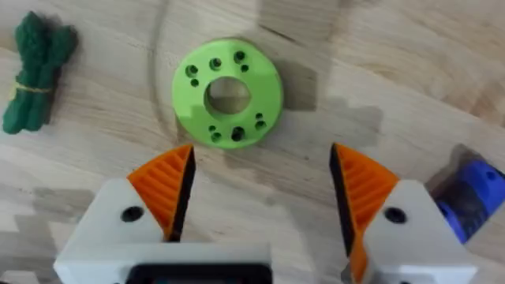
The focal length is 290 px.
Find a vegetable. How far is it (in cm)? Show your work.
Location: (35, 70)
Endpoints: (10, 133), (52, 21)
Size in the image = sqrt((52 - 10)**2 + (133 - 21)**2) = 120 px
True size ~ 9.5 cm
Distance from the camera = focal length * true size / size in the image = 290 * 9.5 / 120 = 23.0 cm
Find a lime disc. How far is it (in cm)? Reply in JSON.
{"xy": [229, 93], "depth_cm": 24.2}
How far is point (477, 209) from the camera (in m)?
0.253
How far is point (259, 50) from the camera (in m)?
0.227
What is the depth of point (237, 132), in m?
0.243
